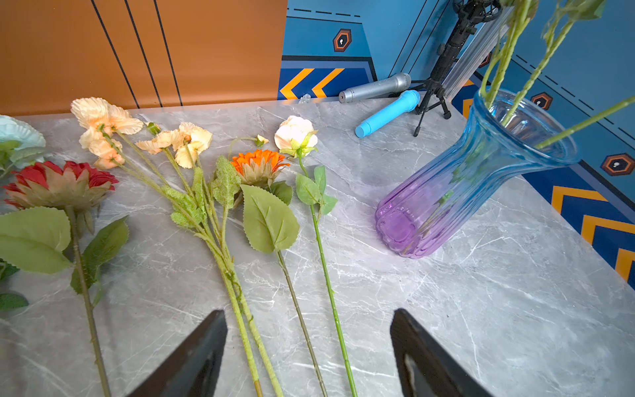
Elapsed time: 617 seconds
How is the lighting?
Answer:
Bright and fairly even
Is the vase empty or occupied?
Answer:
Occupied
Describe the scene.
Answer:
Several artificial-looking flowers lie on a grey marbled surface beside a blue and purple vase that holds some stems. Two microphone-shaped objects and a small black tripod sit near the back, against an orange and blue patterned backdrop. Two dark gripper fingers reach in from the bottom edge.
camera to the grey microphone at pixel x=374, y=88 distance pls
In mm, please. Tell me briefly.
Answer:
Maybe 567 mm.
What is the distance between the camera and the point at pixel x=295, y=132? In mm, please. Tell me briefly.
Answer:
Roughly 385 mm from the viewpoint.
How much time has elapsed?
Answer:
The elapsed time is 617 seconds.
